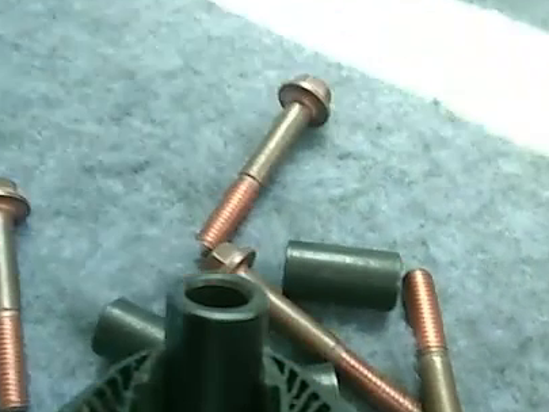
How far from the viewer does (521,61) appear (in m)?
0.25

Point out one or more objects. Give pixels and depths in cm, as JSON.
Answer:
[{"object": "dark sleeve", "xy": [214, 335], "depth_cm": 10.7}]

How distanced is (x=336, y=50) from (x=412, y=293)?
110 millimetres

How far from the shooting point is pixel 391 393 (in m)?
0.17

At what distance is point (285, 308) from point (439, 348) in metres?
0.05

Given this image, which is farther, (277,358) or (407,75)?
(407,75)

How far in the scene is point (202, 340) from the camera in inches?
4.22

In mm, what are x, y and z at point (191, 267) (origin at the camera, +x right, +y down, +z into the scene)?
(-27, 20, 196)

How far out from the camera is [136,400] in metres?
0.11

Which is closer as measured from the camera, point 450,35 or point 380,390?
point 380,390

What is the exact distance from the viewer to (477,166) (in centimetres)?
22.3

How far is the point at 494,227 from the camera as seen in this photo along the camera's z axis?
0.21m

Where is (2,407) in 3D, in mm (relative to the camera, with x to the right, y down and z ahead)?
(-76, 56, 165)

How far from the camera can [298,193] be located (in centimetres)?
21.4

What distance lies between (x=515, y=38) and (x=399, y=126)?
0.07 meters

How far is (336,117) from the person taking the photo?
0.23 m

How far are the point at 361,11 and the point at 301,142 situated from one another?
0.242ft

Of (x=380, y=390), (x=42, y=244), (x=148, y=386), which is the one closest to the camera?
(x=148, y=386)
